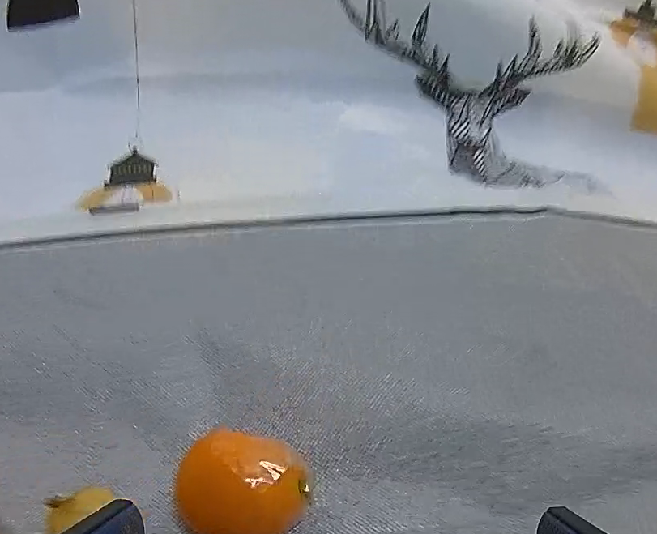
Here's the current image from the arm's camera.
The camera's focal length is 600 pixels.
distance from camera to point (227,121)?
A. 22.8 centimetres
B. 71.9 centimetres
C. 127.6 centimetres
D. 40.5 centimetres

D

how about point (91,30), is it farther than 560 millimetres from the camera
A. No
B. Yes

A

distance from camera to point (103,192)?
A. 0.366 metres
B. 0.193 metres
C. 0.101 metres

A

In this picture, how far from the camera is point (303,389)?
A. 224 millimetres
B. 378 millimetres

A

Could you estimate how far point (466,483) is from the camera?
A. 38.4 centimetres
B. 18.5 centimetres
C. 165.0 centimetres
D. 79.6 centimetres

B

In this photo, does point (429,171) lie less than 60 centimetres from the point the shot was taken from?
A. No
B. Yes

B

